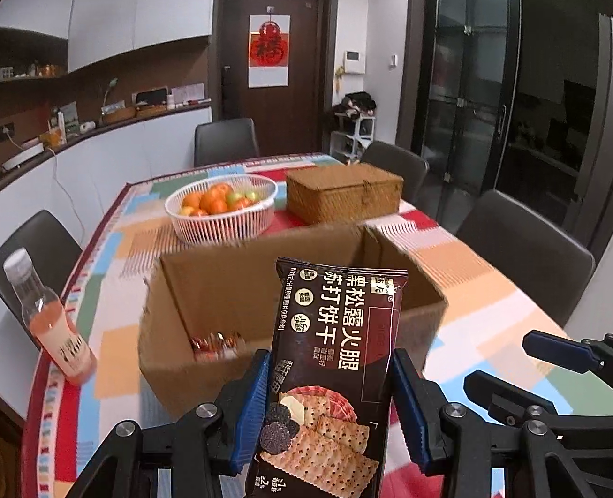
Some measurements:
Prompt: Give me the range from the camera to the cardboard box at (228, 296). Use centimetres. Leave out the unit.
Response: 31.1

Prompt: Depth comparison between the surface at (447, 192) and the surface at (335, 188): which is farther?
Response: surface at (447, 192)

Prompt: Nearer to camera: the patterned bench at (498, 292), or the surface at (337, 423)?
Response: surface at (337, 423)

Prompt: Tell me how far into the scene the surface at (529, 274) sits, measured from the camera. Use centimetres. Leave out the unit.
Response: 51.3

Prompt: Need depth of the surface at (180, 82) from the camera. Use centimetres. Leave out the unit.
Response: 173.0

